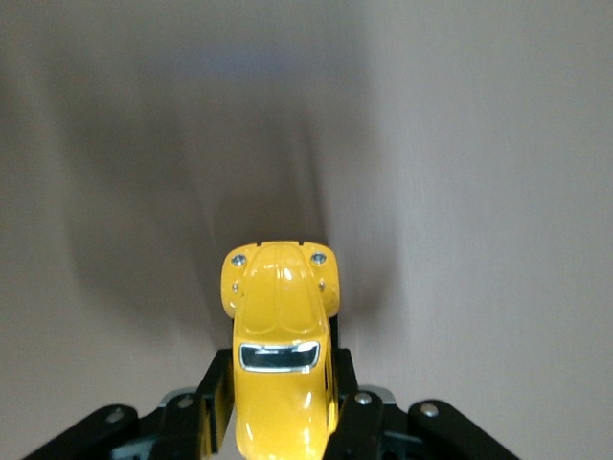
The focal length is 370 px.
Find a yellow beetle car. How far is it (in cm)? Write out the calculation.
Location: (280, 285)
Endpoints: (233, 350), (331, 350)
Size in the image = 331 - 233 = 98 px
True size ≈ 3.5 cm
Distance from the camera = focal length × true size / size in the image = 370 × 3.5 / 98 = 13.2 cm
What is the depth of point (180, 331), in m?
0.165
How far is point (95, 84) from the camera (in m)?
0.145
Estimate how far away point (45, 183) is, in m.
0.153
